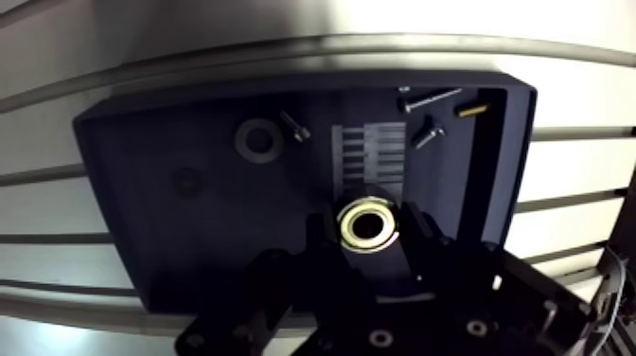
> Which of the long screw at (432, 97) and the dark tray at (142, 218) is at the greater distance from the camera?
dark tray
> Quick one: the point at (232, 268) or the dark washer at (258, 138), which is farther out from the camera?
point at (232, 268)
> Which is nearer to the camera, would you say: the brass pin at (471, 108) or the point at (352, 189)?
brass pin at (471, 108)
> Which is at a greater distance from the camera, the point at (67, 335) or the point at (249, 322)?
point at (67, 335)
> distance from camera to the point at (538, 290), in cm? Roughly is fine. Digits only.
10
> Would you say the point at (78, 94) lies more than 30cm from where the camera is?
No.
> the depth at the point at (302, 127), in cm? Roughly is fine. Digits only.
17
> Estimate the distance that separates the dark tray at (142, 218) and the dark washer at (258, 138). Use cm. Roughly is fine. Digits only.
8
